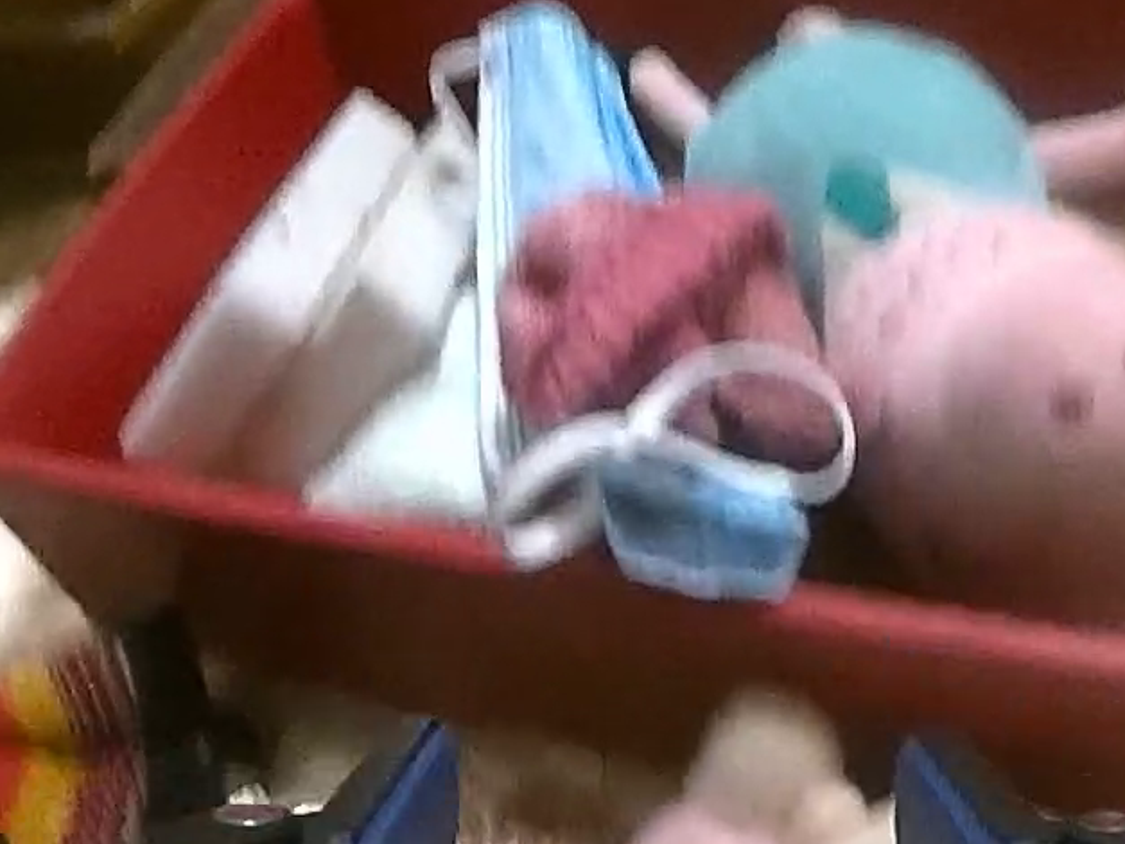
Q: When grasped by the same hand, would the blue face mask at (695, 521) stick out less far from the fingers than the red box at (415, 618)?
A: yes
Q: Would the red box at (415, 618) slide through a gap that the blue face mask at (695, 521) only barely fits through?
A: no
